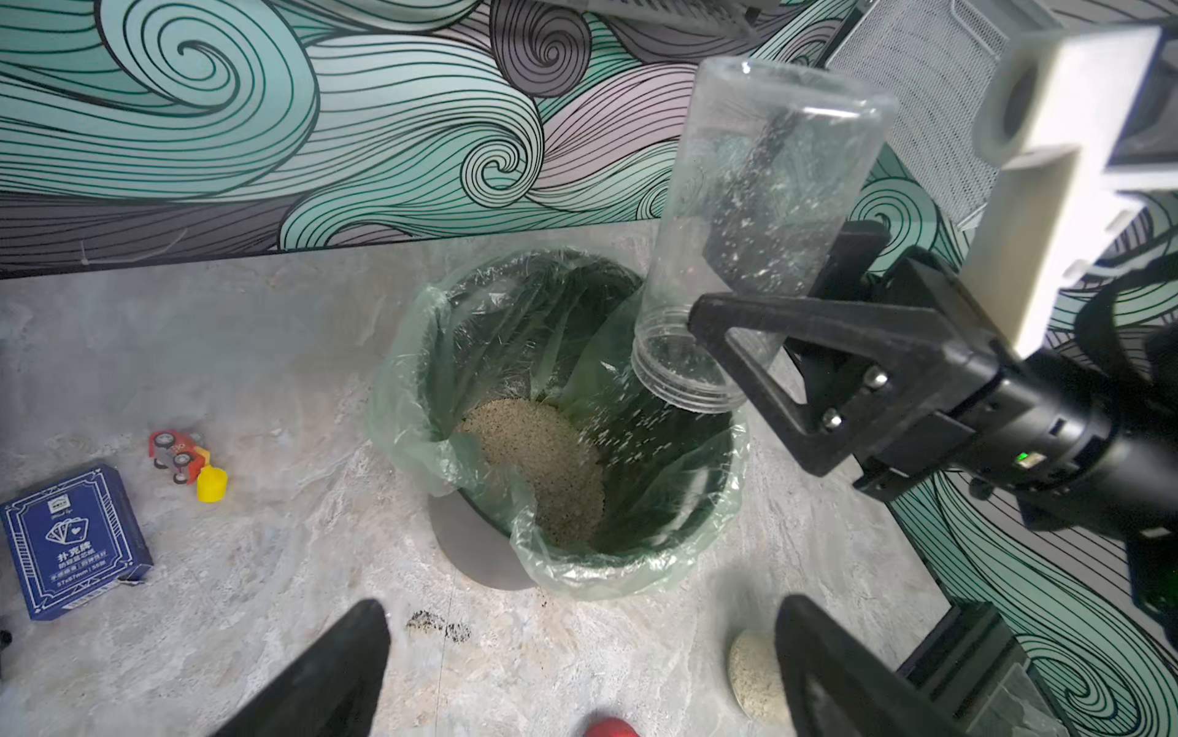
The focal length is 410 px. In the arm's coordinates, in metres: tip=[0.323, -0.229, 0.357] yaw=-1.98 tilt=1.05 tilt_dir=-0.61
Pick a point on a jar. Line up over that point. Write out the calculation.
Jar: pixel (764, 172)
Going straight down, the gripper lands at: (461, 637)
Error right in the image ~ 0.048 m
Error up in the image ~ 0.115 m
Image right, in the arm's axes = (cos(yaw), sin(yaw)) = (cos(-1.98), sin(-1.98)) = (-0.398, -0.917)
Image up, in the arm's axes = (-sin(yaw), cos(yaw)) = (0.917, -0.398)
Move = error right * image right + error up * image up = 0.048 * (-0.398, -0.917) + 0.115 * (0.917, -0.398) = (0.086, -0.090) m
Target = tip + move = (0.323, -0.229) + (0.086, -0.090) = (0.409, -0.319) m
Distance to move = sqrt(0.086**2 + (-0.090)**2) = 0.124 m
Lined up before the move (within 0.02 m)? 0.124 >= 0.02, so no
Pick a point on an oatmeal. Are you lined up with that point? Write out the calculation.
Oatmeal: pixel (542, 465)
Going straight down, the gripper lands at: (461, 637)
Error right in the image ~ 0.056 m
Error up in the image ~ 0.140 m
Image right, in the arm's axes = (cos(yaw), sin(yaw)) = (cos(-1.98), sin(-1.98)) = (-0.398, -0.917)
Image up, in the arm's axes = (-sin(yaw), cos(yaw)) = (0.917, -0.398)
Move = error right * image right + error up * image up = 0.056 * (-0.398, -0.917) + 0.140 * (0.917, -0.398) = (0.106, -0.107) m
Target = tip + move = (0.323, -0.229) + (0.106, -0.107) = (0.429, -0.336) m
Distance to move = sqrt(0.106**2 + (-0.107)**2) = 0.151 m
Lined up (within 0.02 m)? 0.151 >= 0.02, so no
